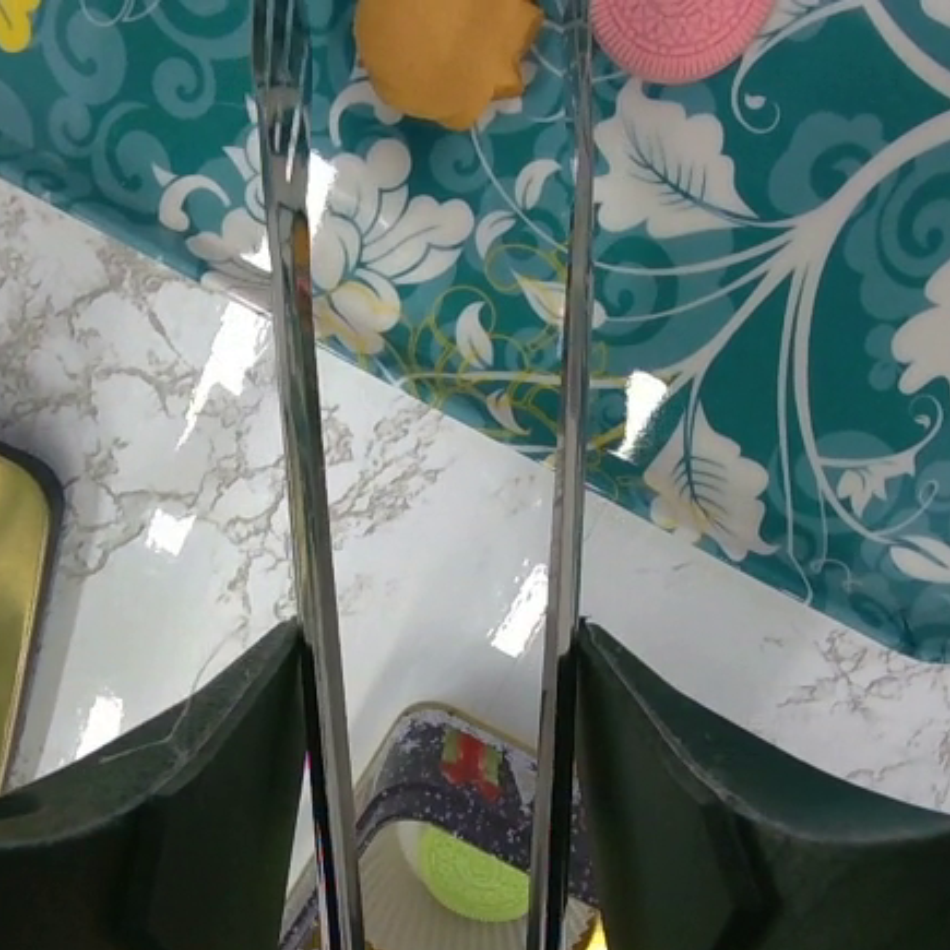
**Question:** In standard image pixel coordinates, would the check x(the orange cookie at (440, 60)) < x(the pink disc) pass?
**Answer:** yes

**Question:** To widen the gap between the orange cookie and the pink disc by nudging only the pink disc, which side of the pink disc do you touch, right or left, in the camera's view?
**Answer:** left

